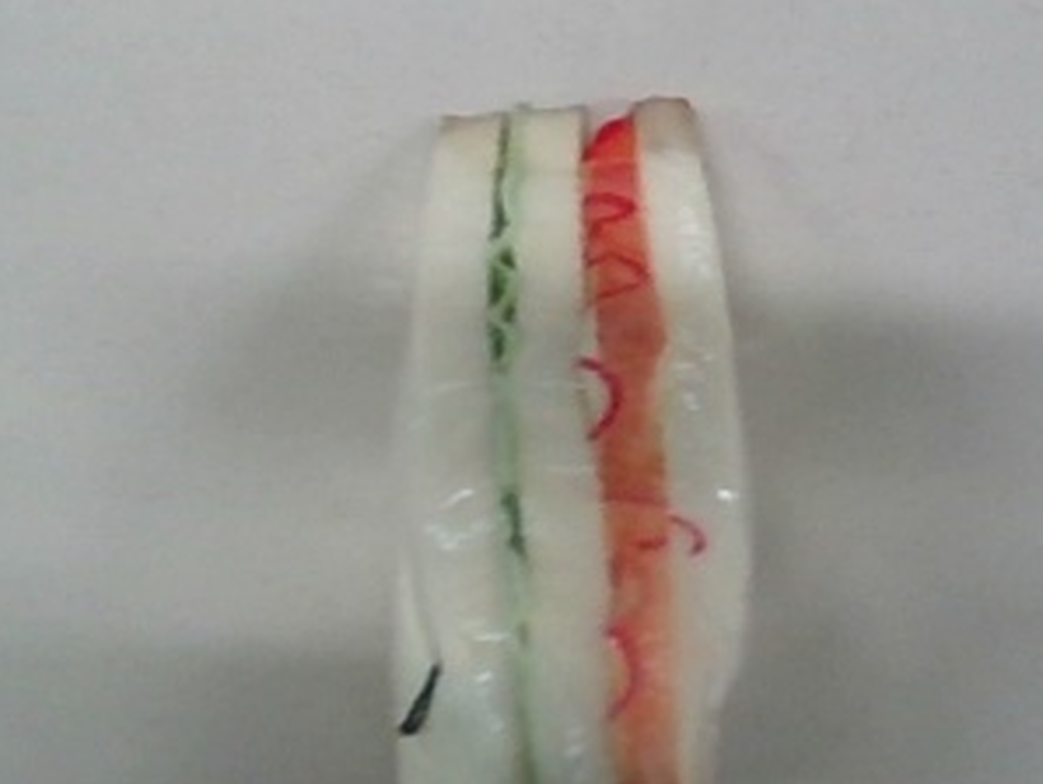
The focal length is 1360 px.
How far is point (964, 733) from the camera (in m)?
0.290
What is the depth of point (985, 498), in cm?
27.7
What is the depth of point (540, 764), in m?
0.191
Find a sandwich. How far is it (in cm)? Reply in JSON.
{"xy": [575, 589], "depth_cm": 19.9}
